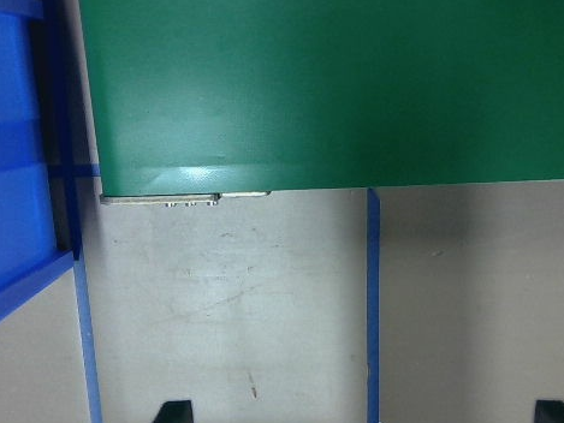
Q: Guess how far the point at (480, 415) is from the lens.
A: Approx. 46.9cm.
Q: distance camera the point at (113, 307)
A: Approx. 47.2cm.
Q: Depth reading at the point at (377, 226)?
A: Approx. 44.0cm.
Q: Of the point at (237, 210) and the point at (523, 119), which is a longer way from the camera?
A: The point at (237, 210).
Q: If I drew a straight line from the point at (33, 21) to the point at (377, 226), how long would it be?
A: Approx. 29.9cm.
